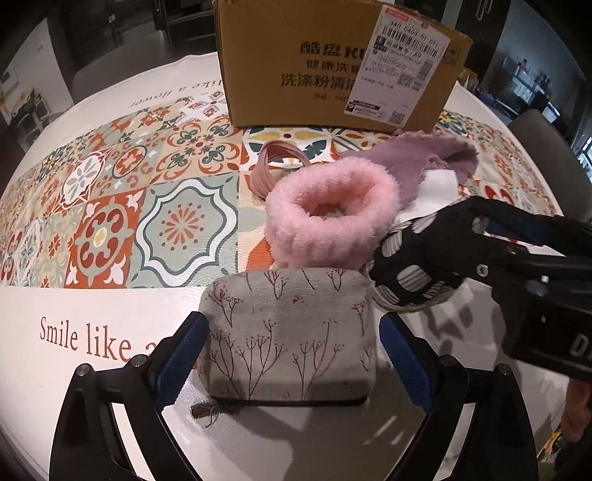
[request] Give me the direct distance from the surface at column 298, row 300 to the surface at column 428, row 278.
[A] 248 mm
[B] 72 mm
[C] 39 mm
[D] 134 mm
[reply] [B] 72 mm
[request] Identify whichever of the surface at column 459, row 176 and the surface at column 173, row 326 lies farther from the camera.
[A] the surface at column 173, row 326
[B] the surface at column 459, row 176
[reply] [B] the surface at column 459, row 176
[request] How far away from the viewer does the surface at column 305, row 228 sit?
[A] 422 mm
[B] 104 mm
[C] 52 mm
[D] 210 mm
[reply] [B] 104 mm
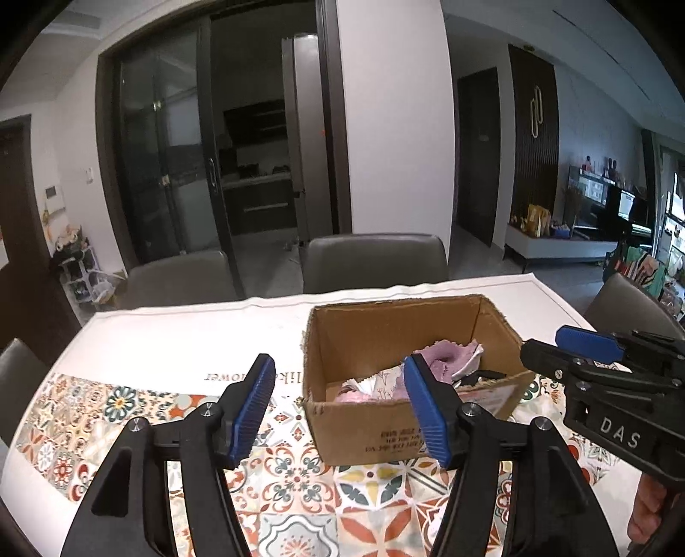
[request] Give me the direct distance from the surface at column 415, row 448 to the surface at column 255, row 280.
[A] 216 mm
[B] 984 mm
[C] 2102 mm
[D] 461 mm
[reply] [C] 2102 mm
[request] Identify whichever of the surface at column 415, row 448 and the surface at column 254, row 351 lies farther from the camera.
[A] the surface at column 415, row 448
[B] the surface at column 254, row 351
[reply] [B] the surface at column 254, row 351
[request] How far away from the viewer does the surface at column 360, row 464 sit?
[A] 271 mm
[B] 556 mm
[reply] [A] 271 mm
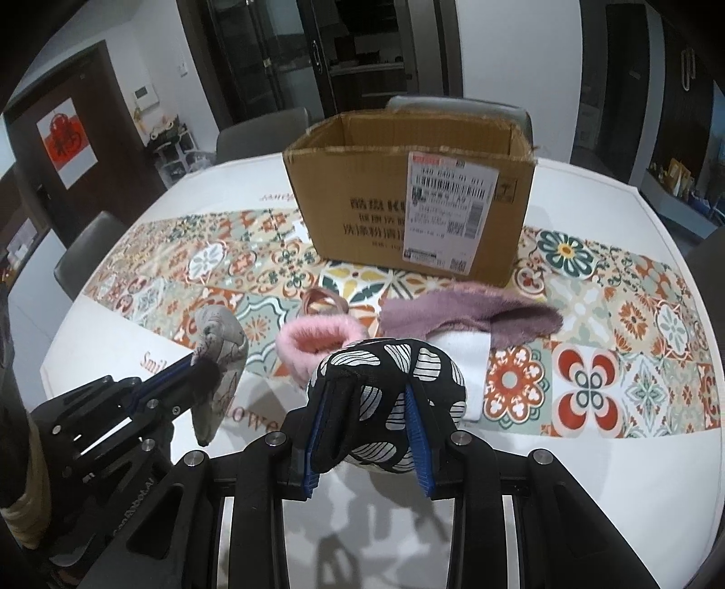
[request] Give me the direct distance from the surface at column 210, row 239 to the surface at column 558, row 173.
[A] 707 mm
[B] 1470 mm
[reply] [A] 707 mm
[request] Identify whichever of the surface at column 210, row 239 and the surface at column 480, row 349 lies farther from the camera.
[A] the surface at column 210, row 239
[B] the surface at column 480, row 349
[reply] [A] the surface at column 210, row 239
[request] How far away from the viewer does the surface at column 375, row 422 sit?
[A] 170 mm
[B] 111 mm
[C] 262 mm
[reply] [B] 111 mm
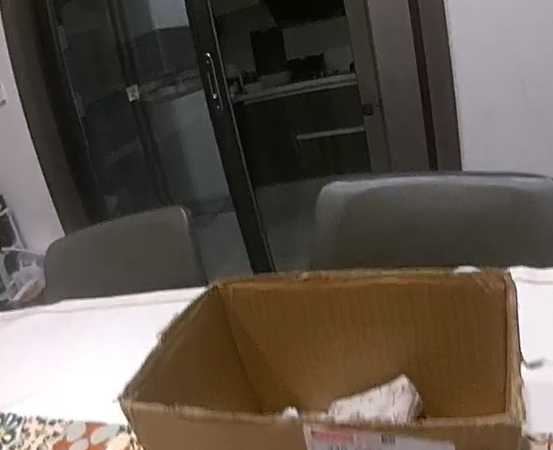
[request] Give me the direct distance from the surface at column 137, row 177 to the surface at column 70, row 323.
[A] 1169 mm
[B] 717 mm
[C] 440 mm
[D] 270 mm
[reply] [A] 1169 mm
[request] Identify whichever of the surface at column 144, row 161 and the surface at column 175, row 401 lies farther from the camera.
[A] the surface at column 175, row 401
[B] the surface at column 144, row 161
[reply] [B] the surface at column 144, row 161
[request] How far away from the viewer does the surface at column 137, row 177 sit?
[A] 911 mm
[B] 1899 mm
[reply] [B] 1899 mm
